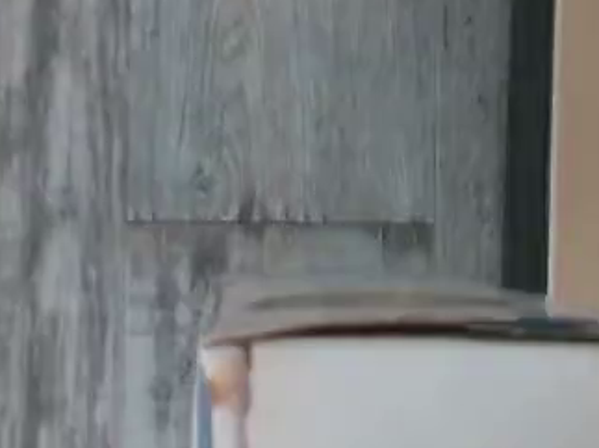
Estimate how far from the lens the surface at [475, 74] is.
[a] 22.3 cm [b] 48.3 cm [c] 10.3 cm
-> b
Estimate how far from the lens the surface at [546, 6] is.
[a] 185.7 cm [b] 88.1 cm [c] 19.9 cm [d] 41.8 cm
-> d
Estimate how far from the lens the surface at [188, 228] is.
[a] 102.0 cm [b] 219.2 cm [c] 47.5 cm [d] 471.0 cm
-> c
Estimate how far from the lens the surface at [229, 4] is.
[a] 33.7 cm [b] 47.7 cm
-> b
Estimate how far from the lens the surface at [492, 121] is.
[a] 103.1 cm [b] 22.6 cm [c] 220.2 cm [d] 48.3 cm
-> d
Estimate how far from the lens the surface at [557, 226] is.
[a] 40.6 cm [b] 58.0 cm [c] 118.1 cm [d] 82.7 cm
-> a
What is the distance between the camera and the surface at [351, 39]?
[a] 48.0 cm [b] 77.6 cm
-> a
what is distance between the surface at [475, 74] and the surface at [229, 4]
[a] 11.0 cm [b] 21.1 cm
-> a
